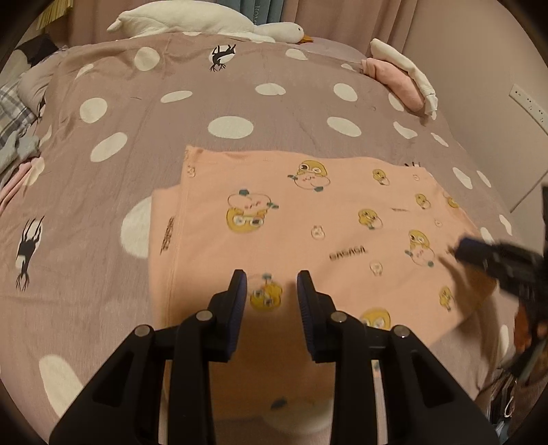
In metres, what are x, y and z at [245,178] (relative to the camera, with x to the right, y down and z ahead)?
(-0.028, -0.044, 0.199)

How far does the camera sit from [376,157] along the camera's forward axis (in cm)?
28.8

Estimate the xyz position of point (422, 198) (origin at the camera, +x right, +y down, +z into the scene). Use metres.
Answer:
(0.201, -0.035, 0.232)

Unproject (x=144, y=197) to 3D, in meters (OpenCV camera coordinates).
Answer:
(-0.131, -0.027, 0.181)

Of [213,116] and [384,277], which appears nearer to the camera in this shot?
[384,277]

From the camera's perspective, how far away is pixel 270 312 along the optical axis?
13.2 cm

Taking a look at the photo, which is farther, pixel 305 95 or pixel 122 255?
pixel 305 95

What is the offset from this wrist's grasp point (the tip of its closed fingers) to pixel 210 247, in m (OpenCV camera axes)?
(-0.049, -0.017, 0.027)

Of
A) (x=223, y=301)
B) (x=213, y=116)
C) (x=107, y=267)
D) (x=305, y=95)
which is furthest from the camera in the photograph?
(x=305, y=95)

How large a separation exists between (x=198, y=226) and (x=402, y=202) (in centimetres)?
23.0

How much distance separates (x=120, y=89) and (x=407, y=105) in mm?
774

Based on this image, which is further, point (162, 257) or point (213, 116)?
point (213, 116)

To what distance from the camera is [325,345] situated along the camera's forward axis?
0.224ft

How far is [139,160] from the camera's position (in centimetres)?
21.4

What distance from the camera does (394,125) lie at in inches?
15.44

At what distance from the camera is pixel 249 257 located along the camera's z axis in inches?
6.24

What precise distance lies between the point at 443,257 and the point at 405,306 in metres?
0.092

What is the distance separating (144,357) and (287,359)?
0.091 metres

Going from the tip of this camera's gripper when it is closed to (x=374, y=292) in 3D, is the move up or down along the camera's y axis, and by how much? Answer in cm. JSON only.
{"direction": "down", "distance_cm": 2.1}

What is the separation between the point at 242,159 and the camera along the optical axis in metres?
0.214

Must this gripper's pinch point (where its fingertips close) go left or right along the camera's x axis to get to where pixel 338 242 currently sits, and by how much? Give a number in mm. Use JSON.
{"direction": "right", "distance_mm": 57}

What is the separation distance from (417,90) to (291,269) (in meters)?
0.643

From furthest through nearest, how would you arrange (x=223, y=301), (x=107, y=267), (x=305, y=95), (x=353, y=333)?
(x=305, y=95), (x=107, y=267), (x=223, y=301), (x=353, y=333)

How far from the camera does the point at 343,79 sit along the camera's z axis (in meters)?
0.446

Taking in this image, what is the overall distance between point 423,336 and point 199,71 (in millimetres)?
603

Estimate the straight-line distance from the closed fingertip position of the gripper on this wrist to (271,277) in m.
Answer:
0.020

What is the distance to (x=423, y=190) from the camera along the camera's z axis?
0.794 ft
